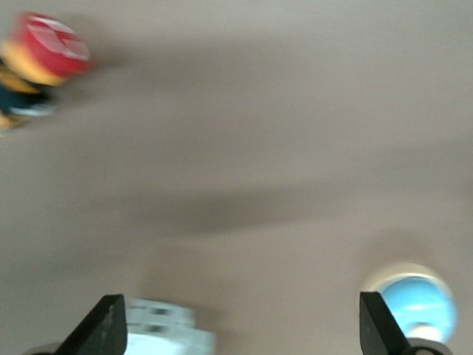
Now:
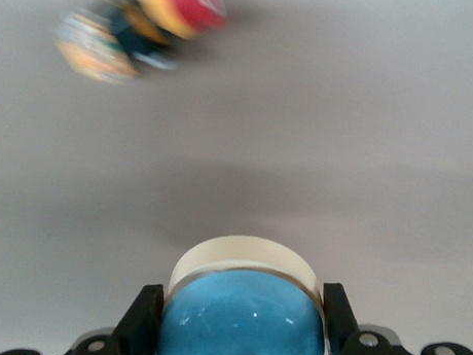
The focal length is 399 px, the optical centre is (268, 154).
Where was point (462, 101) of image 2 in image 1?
[317, 103]
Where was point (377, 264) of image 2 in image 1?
[282, 262]
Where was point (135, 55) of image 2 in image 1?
[7, 108]
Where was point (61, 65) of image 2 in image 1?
out of view
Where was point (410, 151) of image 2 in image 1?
[285, 154]
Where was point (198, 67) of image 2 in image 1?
[77, 110]
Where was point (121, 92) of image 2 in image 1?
[8, 144]
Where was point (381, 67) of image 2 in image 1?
[242, 85]
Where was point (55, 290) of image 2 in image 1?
out of view
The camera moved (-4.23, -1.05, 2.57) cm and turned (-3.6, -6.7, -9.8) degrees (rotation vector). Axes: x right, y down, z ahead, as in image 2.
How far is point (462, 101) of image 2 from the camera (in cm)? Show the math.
In image 1: (317, 103)
Lens distortion: small
Corrected for the turn = (317, 103) rotated by (3.6, 6.7, 9.8) degrees = (376, 89)
Disparity in x = 376 − 462 = -86 px
Pixels from centre = 376 − 268 = 108 px
Depth = (focal length × move right − pixels from centre × move ahead) / disparity = (399 × (-4.23) − 108 × 2.57) / (-86) = (-1687.77 − 277.56) / (-86) = -1965.33 / (-86) = 22.9 cm
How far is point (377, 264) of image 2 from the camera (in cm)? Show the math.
In image 1: (282, 262)
Lens distortion: small
Corrected for the turn = (282, 262) rotated by (3.6, 6.7, 9.8) degrees = (312, 241)
Disparity in x = 312 − 377 = -65 px
Pixels from centre = 312 − 268 = 44 px
Depth = (focal length × move right − pixels from centre × move ahead) / disparity = (399 × (-4.23) − 44 × 2.57) / (-65) = (-1687.77 − 113.08) / (-65) = -1800.85 / (-65) = 27.7 cm
